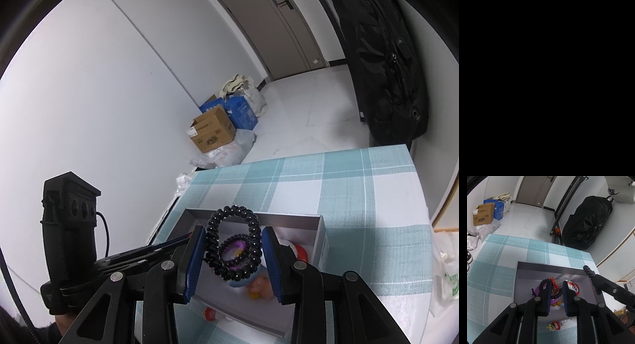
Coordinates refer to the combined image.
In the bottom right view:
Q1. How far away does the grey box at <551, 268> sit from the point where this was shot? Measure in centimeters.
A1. 15.4

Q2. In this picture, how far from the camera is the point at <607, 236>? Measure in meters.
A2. 0.381

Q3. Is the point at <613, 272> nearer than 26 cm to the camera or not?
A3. no

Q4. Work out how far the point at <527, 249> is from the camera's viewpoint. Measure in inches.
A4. 9.3

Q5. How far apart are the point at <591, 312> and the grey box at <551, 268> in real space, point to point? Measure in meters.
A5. 0.109

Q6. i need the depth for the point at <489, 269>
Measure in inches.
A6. 5.9

